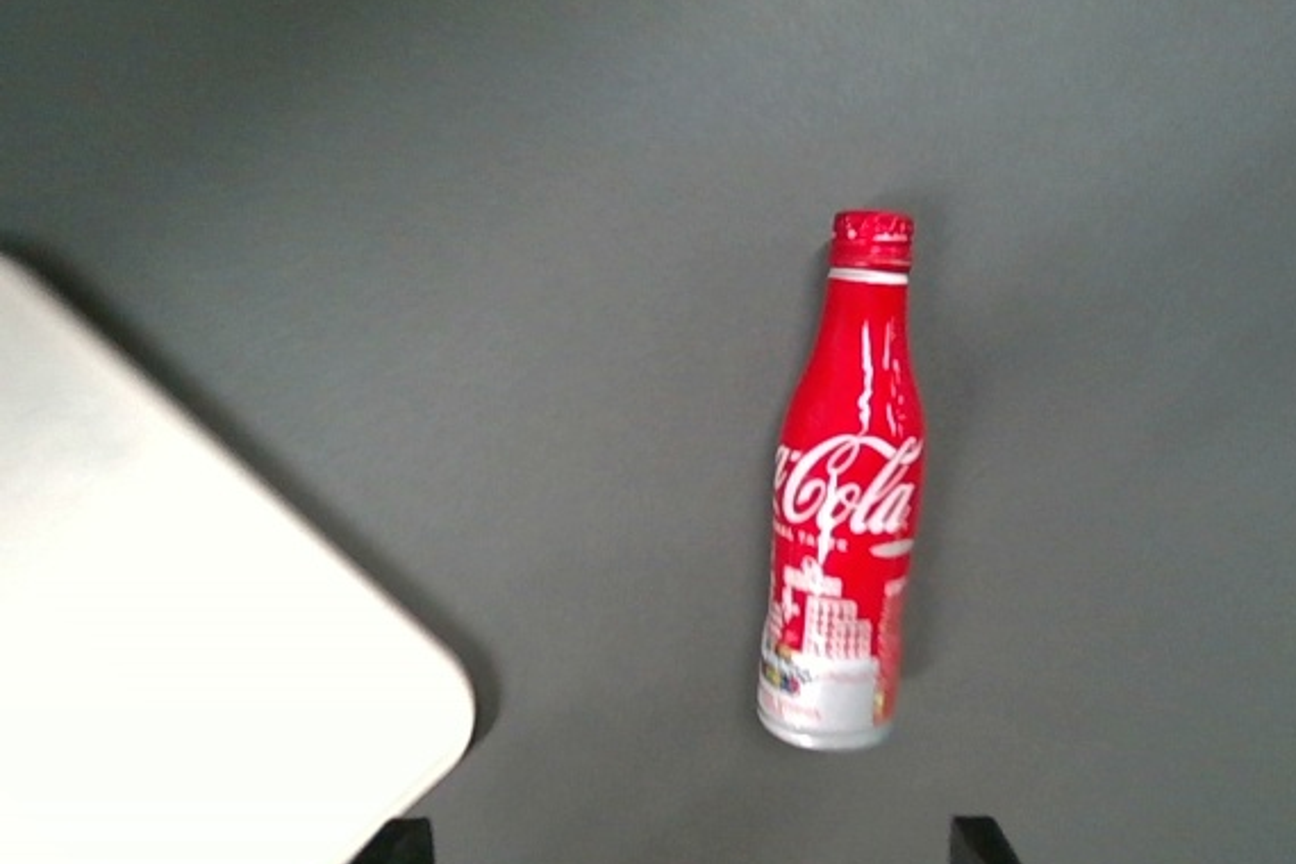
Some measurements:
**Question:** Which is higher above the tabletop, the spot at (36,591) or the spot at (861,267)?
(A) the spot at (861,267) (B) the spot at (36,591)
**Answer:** A

